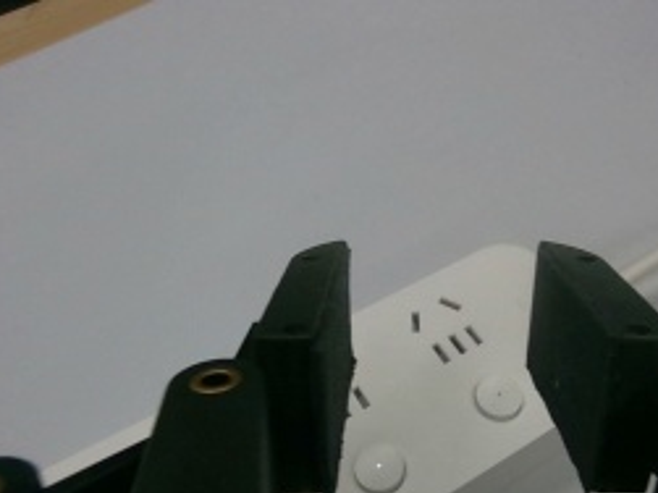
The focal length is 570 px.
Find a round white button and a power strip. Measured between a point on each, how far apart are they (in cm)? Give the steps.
Round white button: at (378, 465), depth ≈ 16.4 cm
Power strip: at (446, 426), depth ≈ 17.2 cm
Gap across the image ≈ 2.2 cm
Depth gap = 17.2 - 16.4 = 0.8 cm
Distance = √(gap across the image² + depth gap²) = √(2.2² + 0.8²) = 2.3 cm
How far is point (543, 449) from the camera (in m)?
0.18
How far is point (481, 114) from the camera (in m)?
0.30
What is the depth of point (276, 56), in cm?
33.9
